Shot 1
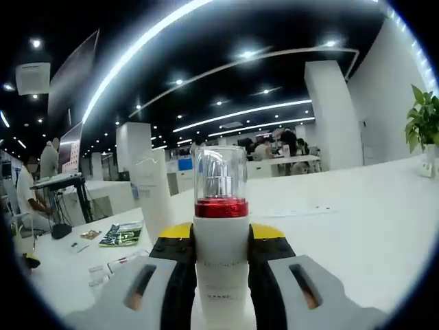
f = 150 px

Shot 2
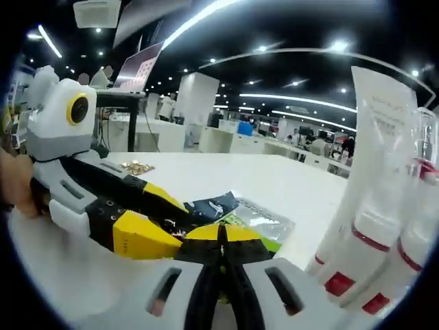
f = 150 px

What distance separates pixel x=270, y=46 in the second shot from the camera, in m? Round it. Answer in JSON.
{"answer_m": 2.2}
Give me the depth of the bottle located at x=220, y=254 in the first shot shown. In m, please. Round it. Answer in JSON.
{"answer_m": 0.1}
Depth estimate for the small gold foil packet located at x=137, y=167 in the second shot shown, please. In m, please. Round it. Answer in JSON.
{"answer_m": 0.3}
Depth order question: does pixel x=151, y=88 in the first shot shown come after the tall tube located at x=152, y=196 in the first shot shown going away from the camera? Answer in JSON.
{"answer": true}
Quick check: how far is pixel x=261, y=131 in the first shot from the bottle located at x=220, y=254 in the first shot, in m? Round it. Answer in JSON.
{"answer_m": 4.7}
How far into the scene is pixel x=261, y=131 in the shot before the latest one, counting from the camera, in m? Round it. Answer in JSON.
{"answer_m": 4.5}
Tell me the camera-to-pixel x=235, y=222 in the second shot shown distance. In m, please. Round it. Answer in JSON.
{"answer_m": 0.2}
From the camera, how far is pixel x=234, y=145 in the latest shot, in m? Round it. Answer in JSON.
{"answer_m": 3.0}
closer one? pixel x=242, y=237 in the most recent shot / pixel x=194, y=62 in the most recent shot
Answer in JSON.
{"answer": "pixel x=242, y=237 in the most recent shot"}
